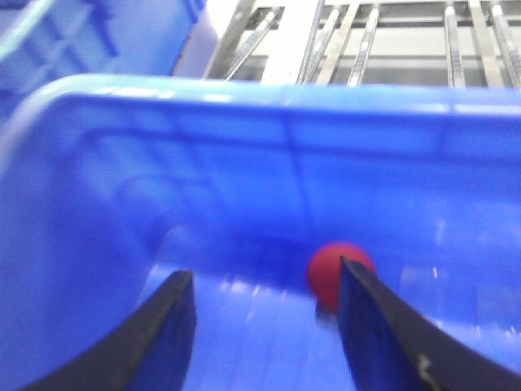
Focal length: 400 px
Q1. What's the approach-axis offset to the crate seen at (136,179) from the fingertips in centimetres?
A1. 15.5

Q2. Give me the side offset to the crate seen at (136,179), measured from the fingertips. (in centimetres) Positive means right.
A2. -8.4

